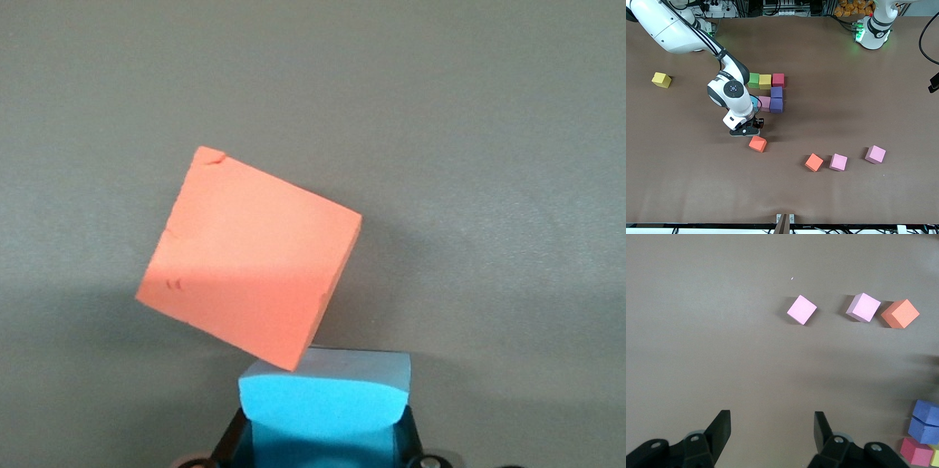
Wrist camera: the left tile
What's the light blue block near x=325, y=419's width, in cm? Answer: 5.6 centimetres
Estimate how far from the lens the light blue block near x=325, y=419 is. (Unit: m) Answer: 0.141 metres
